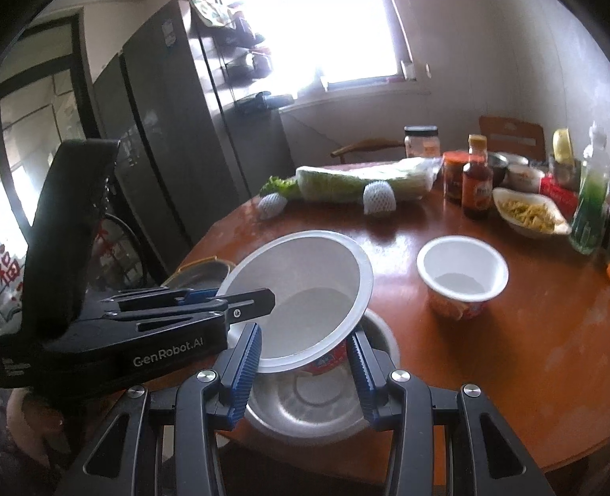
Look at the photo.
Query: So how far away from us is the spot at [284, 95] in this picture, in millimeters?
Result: 1093 mm from the camera.
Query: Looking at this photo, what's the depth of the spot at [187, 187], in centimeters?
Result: Close to 109.1 cm.
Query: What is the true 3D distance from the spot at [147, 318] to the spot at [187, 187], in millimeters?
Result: I get 1169 mm.
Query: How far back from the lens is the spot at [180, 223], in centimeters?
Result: Somewhere near 126.2 cm.
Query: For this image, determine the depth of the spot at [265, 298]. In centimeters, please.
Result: Somewhere near 16.2 cm.
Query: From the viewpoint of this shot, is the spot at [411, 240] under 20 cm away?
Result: Nope.
